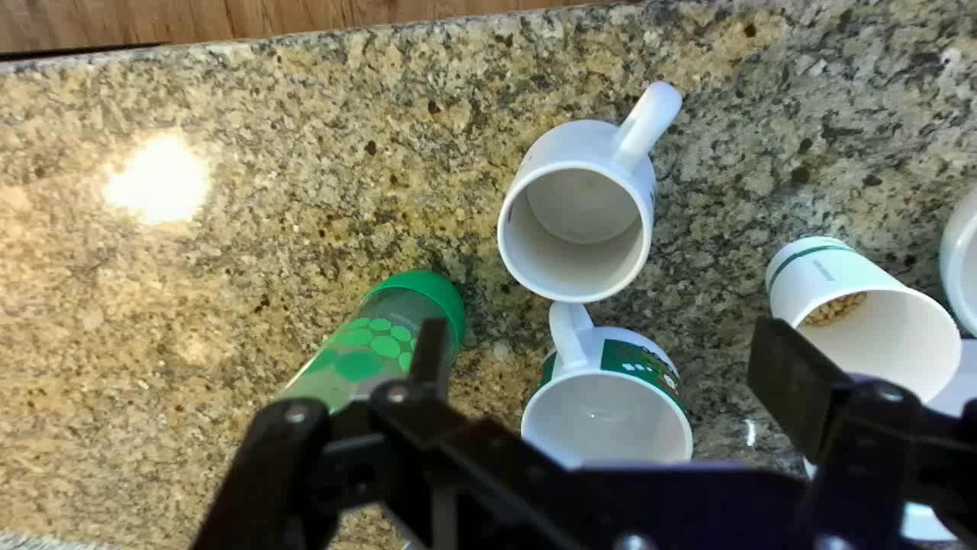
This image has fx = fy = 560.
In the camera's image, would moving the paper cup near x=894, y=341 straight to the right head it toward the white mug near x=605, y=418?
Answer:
No.
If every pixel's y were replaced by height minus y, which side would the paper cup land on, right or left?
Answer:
Right.
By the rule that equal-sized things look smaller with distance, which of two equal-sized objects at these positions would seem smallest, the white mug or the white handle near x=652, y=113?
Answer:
The white mug.
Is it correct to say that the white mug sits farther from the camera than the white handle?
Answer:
Yes.
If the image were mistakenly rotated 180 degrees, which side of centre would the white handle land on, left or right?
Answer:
Left.
